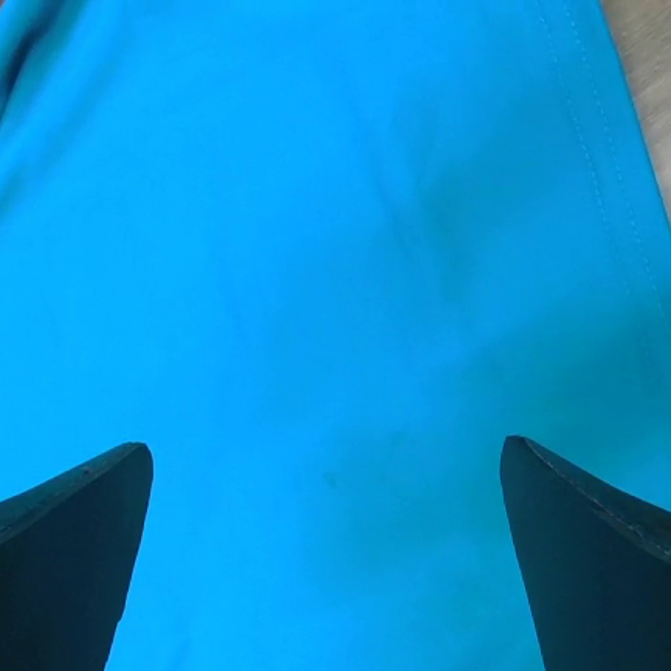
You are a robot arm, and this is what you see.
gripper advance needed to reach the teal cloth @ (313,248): 4.6 inches
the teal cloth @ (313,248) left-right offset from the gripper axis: 0.3 inches left
